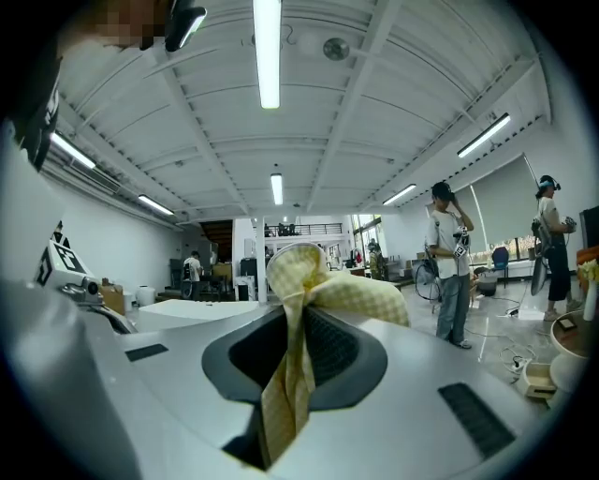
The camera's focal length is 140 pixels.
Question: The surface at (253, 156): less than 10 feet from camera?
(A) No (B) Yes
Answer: B

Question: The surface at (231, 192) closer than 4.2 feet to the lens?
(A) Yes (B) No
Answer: B

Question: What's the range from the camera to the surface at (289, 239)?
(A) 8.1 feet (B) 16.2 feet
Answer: B

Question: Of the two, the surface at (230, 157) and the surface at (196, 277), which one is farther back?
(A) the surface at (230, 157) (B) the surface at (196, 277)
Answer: B

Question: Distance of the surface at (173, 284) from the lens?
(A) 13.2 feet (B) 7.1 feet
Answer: A

